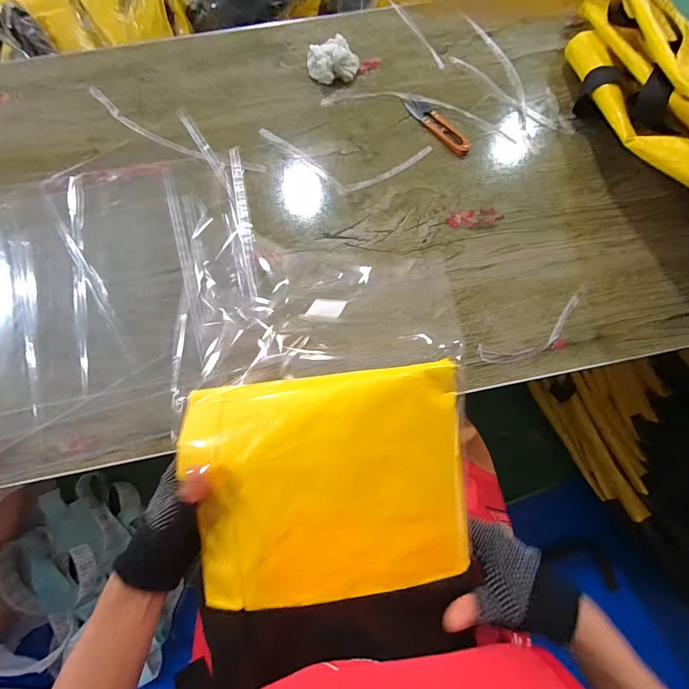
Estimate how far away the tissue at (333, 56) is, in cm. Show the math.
Edges: (306, 61), (360, 61)
Actual size ≈ 7.6 cm
Size in pixels = 360 - 306 = 54 px
Focal length ≈ 370 px
Distance = focal length · actual size / size in pixels = 370 · 7.6 / 54 = 52.1 cm
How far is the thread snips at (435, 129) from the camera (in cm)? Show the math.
Edges: (408, 99), (467, 154)
Actual size ≈ 11.1 cm
Size in pixels = √((467 - 408)² + (154 - 99)²) = 81 px
Distance = focal length · actual size / size in pixels = 370 · 11.1 / 81 = 50.7 cm
